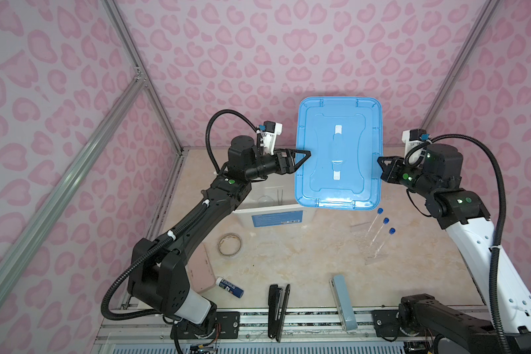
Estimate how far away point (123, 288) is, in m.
0.865
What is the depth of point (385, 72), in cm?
97.9
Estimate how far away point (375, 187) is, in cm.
72.0
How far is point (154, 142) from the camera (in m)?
1.068
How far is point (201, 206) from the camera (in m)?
0.527
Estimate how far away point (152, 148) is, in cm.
105.2
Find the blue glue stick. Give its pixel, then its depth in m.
(220, 281), 0.811 m
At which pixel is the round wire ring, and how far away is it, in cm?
(229, 244), 92.1 cm
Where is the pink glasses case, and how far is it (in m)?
(200, 268), 0.835 m
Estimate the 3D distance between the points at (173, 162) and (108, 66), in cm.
53.6
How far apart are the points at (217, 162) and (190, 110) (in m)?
0.588
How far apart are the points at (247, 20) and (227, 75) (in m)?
0.223
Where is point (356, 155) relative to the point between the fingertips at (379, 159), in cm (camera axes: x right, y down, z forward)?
-6.4, -1.2, 0.8
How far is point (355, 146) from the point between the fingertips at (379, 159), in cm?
7.7
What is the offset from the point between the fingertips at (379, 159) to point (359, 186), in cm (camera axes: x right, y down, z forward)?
-5.7, 8.1, 0.2
